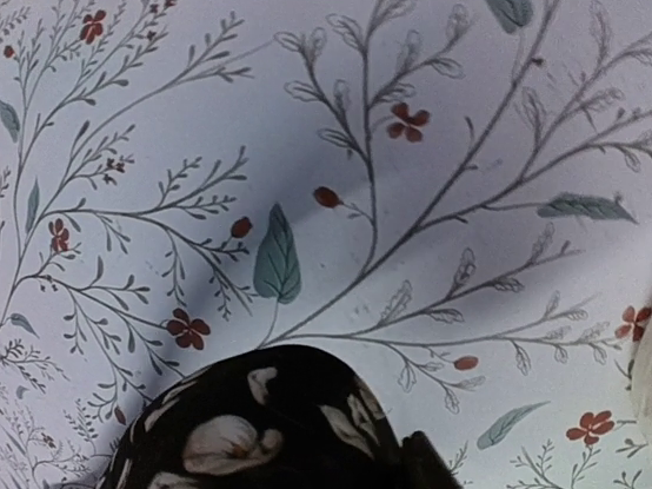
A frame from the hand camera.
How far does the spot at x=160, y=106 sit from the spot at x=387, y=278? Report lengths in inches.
3.8
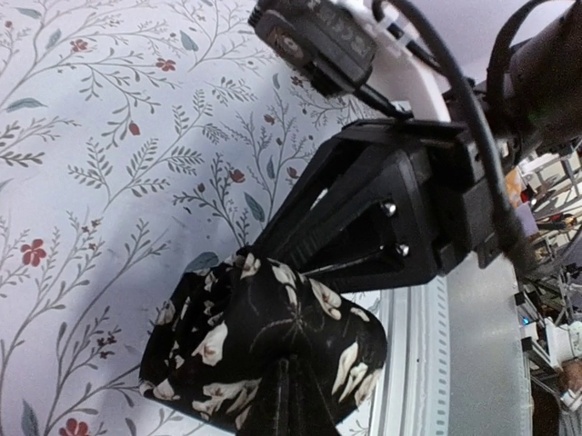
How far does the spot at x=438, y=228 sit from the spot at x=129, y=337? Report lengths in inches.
6.0
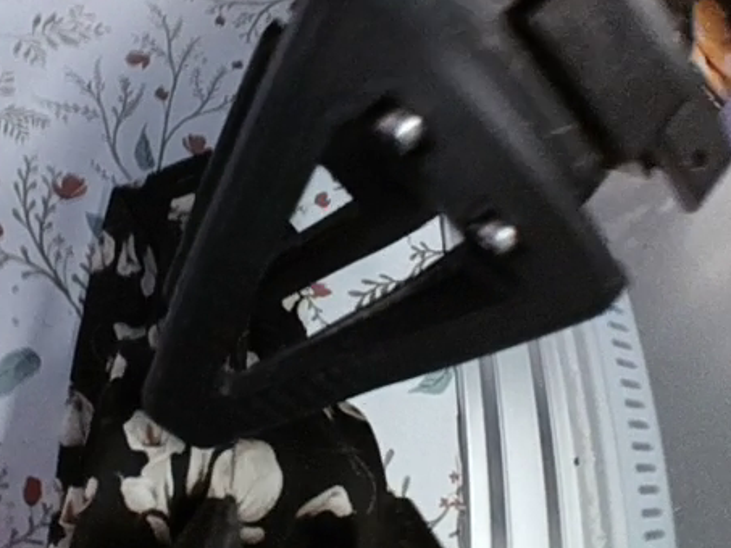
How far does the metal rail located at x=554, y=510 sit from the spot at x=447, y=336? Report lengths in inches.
6.4
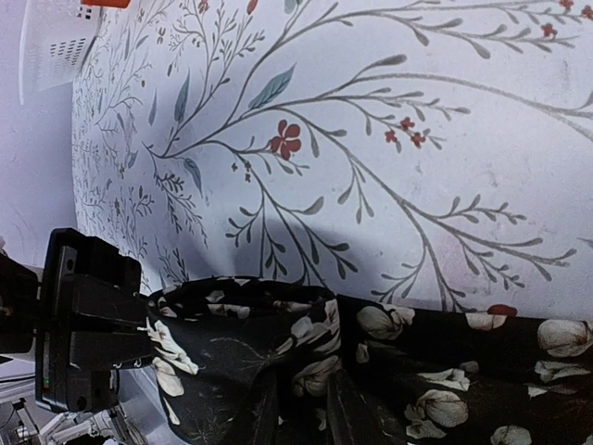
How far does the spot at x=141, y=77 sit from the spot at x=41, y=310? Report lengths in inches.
7.0
